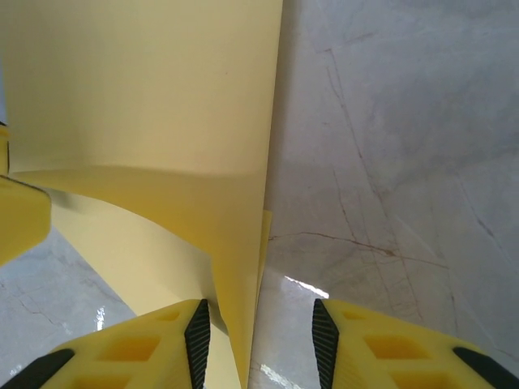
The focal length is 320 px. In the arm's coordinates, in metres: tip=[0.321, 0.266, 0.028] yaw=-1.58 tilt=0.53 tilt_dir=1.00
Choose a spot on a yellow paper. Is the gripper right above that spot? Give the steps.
Yellow paper: at (139, 99)
Spot straight below the gripper: (282, 290)
Error right in the picture ≈ -0.057 m
Error up in the picture ≈ 0.065 m
Picture right, in the arm's axes = (cos(yaw), sin(yaw)) = (cos(-1.58), sin(-1.58)) = (-0.009, -1.000)
Picture up, in the arm's axes = (-sin(yaw), cos(yaw)) = (1.000, -0.009)
Move = error right × picture right + error up × picture up = -0.057 × (-0.009, -1.000) + 0.065 × (1.000, -0.009) = (0.066, 0.056) m
New position = tip + move = (0.321, 0.266) + (0.066, 0.056) = (0.387, 0.322) m
Length of the move = √(0.066² + 0.056²) = 0.087 m
Lined up (within 0.02 m)? 0.087 ≥ 0.02, so no
